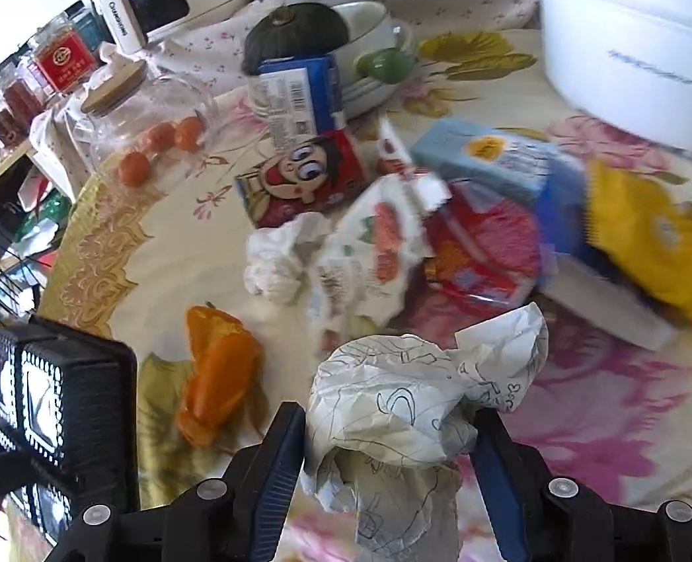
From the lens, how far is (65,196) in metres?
0.636

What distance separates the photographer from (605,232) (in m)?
0.137

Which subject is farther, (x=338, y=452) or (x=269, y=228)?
(x=269, y=228)

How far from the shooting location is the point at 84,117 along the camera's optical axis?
333 millimetres

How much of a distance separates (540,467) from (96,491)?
0.158 metres

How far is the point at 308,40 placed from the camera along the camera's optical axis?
0.306m

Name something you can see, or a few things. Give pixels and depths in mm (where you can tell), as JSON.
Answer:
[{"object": "cartoon-printed carton", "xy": [299, 179], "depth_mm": 263}, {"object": "dark squash", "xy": [294, 28], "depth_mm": 304}, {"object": "white lidded pot", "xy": [651, 41], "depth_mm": 174}, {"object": "glass jar", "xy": [149, 114]}, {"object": "blue box", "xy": [294, 101], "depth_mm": 292}]

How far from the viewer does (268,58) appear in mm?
312

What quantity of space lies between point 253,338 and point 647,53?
31.8cm

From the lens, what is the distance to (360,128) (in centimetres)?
34.2

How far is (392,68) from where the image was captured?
0.895 feet

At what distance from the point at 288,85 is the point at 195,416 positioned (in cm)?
23.9

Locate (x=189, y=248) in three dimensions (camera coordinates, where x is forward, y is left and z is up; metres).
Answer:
(0.322, 0.131, 0.028)

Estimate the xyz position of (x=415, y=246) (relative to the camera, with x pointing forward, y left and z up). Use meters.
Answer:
(0.197, -0.034, 0.017)

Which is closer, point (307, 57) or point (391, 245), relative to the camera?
point (391, 245)

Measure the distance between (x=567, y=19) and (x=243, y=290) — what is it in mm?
313

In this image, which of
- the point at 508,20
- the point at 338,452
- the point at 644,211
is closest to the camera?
the point at 338,452

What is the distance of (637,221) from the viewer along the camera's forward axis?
13.8cm
